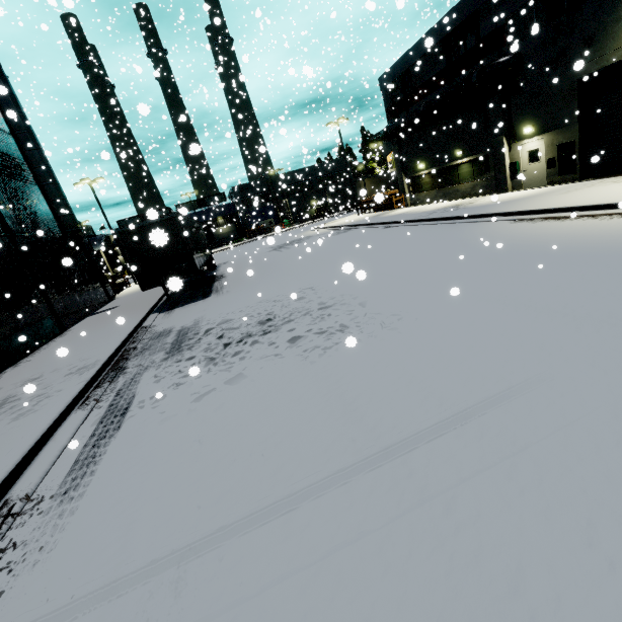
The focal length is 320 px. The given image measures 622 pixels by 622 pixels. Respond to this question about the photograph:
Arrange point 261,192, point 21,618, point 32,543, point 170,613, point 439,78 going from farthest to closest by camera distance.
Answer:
point 261,192
point 439,78
point 32,543
point 21,618
point 170,613

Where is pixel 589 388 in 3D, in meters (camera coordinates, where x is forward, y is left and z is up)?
(3.46, -3.01, -0.84)

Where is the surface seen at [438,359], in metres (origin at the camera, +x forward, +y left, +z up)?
(4.85, -1.91, -0.73)

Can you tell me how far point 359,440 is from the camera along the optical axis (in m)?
3.71

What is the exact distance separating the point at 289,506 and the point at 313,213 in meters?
60.4

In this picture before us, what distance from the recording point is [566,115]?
51.6 feet

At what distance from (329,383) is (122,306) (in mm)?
18369

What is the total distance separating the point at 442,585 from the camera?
7.21ft

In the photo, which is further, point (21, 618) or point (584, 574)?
point (21, 618)

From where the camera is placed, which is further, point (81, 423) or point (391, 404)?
point (81, 423)

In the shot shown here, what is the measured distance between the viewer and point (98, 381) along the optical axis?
814 centimetres

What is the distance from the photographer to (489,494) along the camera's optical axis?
2684 millimetres

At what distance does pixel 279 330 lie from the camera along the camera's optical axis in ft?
26.7

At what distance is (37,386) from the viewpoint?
28.0 ft

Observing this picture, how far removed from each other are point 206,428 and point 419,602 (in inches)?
141

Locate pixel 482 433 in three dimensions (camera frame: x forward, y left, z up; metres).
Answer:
(3.30, -1.77, -1.26)

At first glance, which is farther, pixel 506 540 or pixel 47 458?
pixel 47 458

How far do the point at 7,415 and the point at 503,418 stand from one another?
9.40m

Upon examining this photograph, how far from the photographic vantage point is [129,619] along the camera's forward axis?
2.58m

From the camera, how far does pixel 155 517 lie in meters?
3.50

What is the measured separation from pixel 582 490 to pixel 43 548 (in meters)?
5.29

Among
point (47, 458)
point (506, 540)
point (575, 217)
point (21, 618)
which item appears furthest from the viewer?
point (575, 217)

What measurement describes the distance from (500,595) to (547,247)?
8.72 m
